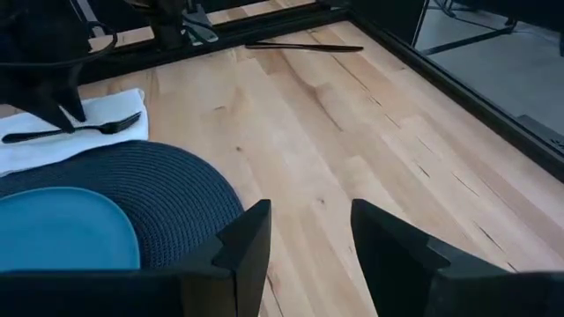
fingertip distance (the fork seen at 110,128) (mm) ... 403
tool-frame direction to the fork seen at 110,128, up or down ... down
